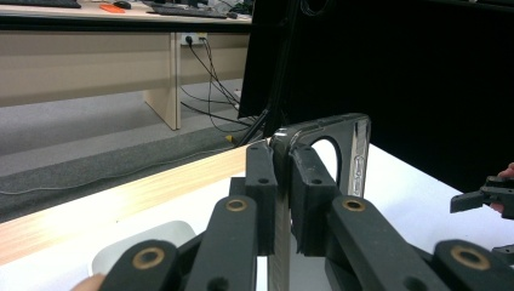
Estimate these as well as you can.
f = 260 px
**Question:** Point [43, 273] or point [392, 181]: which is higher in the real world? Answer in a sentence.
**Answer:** It's point [43, 273].

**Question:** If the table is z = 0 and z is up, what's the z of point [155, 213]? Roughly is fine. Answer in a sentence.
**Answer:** It's 2 cm up.

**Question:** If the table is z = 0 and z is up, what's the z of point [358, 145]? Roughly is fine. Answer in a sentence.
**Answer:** Its height is 25 cm.

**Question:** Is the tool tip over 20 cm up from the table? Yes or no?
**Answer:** Yes

